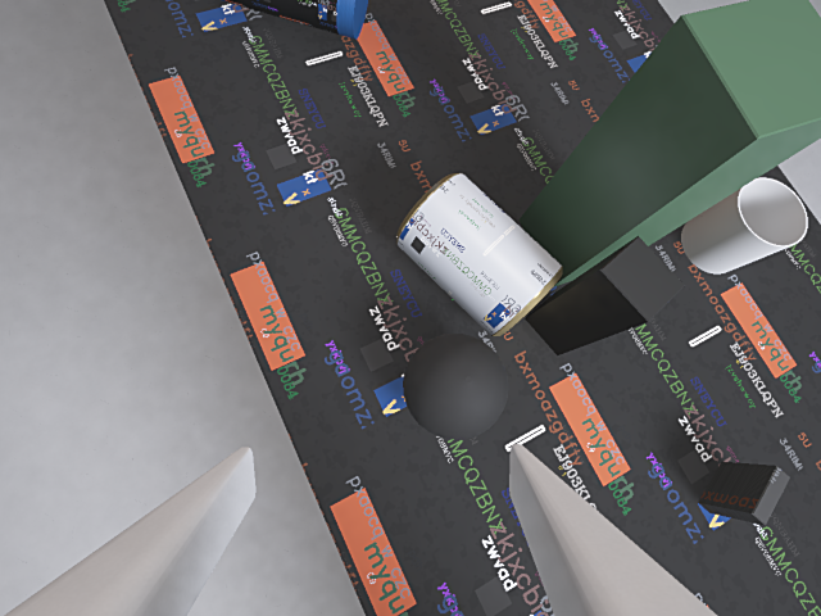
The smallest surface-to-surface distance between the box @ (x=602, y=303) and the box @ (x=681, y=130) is 0.2 inches.
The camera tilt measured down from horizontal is 73 degrees.
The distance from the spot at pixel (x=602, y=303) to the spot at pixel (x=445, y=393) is 4.5 inches.
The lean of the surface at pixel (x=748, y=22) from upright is 90 degrees.
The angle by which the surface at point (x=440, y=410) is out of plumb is 47 degrees.
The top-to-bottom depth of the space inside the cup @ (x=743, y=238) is 2.4 inches.
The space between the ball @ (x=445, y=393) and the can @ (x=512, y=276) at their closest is 0.5 inches.
